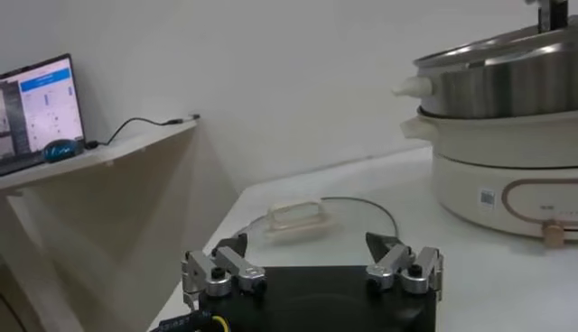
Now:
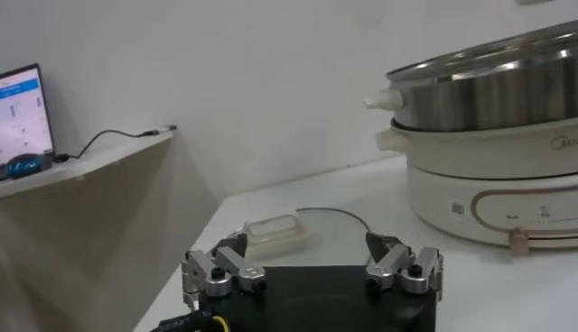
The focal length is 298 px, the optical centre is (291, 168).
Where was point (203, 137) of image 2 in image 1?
[225, 126]
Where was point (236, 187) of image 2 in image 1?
[257, 176]
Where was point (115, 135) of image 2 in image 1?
[141, 123]
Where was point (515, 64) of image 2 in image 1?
[554, 47]
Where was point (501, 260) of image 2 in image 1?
[532, 252]
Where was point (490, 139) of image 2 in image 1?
[525, 126]
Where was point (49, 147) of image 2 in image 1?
[79, 134]
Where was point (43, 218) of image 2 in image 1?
[74, 203]
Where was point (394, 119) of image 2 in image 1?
[421, 107]
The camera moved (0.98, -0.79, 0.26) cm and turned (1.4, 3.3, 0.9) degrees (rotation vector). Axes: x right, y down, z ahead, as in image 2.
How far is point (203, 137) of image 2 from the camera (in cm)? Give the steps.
Same point in image 1: (225, 126)
Lens distortion: small
Corrected for the turn = (225, 126) rotated by (-1.4, -3.3, -0.9) degrees = (206, 134)
Disparity in x = 206 - 203 = 3 px, too small to triangulate
Depth by eye ~ 77.6 cm
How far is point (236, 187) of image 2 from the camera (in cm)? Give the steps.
Same point in image 1: (257, 176)
Lens distortion: small
Corrected for the turn = (257, 176) rotated by (-1.4, -3.3, -0.9) degrees = (240, 184)
Disparity in x = 240 - 236 = 4 px, too small to triangulate
Depth by eye ~ 81.2 cm
